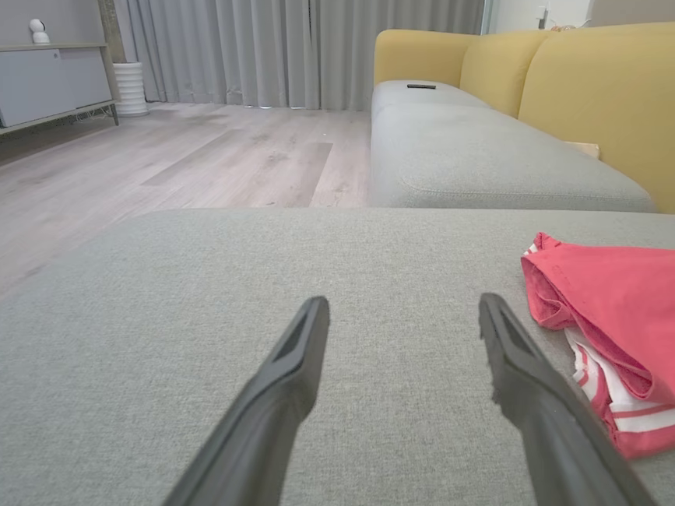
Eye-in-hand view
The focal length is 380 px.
Is the point at 62,368 or is the point at 216,96 the farther one from the camera? -> the point at 216,96
For this image, determine the depth of the point at 55,23. Measure in feet. -> around 8.9 ft
For this image, determine the depth of the point at 21,31. Measure in feet. -> around 8.1 ft
What's the z-distance of the point at 168,9 from the camera? Measure in feet. -> around 11.4 ft
